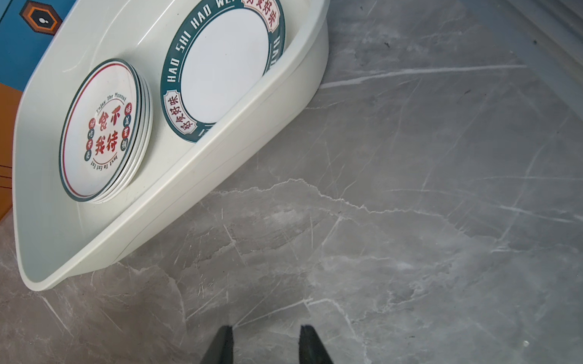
What's the depth of the plastic bin located at (185, 193) in this frame?
Options: 87 centimetres | 46 centimetres | 24 centimetres | 13 centimetres
24 centimetres
What's the depth of the teal-banded bin plate located at (224, 58) in this frame?
Options: 30 centimetres | 16 centimetres
30 centimetres
What's the depth of the spot at pixel (532, 253) in this frame?
Options: 18 centimetres | 8 centimetres
18 centimetres
What's the depth of the spot at pixel (185, 221) in this frame?
Options: 17 centimetres | 30 centimetres | 10 centimetres | 6 centimetres
30 centimetres
What's the depth of the spot at pixel (430, 5) in this frame?
Options: 17 centimetres | 24 centimetres | 33 centimetres
24 centimetres
What's the depth of the spot at pixel (338, 61) in this frame?
Options: 26 centimetres | 18 centimetres
26 centimetres
The teal-banded bin plate located at (224, 58) from the plastic bin located at (185, 193), distance?
Options: 16 centimetres | 4 centimetres | 8 centimetres | 2 centimetres
16 centimetres
